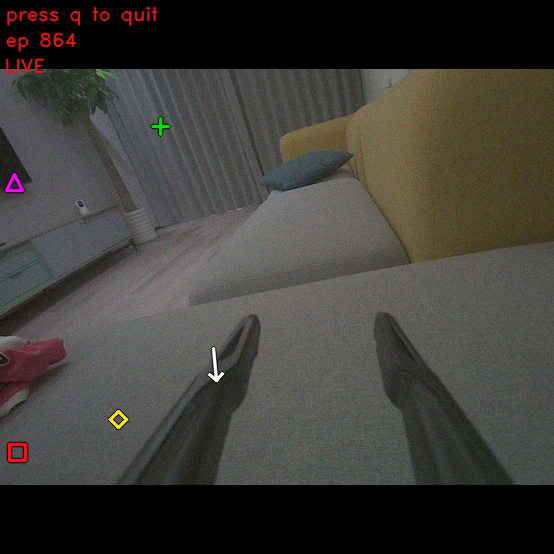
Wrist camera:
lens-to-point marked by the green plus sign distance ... 3.8m
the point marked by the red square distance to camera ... 0.3m
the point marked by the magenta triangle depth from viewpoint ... 2.5m
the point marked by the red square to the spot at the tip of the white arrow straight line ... 0.4m
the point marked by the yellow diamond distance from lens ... 0.3m
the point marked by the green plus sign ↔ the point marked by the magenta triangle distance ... 1.8m
